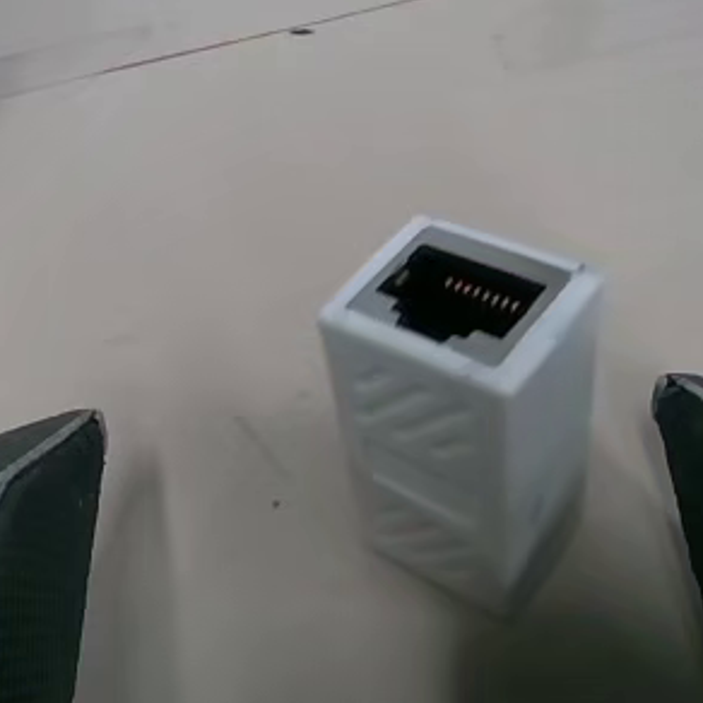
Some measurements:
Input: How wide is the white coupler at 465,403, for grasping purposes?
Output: About 1 inch.
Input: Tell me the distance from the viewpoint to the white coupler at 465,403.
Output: About 3 inches.
